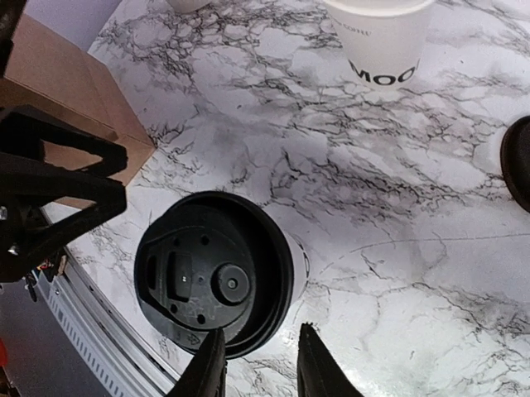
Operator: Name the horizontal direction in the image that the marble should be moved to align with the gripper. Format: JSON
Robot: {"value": "left"}
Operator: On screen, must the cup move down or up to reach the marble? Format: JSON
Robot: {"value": "down"}
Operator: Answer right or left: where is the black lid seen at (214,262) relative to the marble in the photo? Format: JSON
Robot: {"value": "left"}
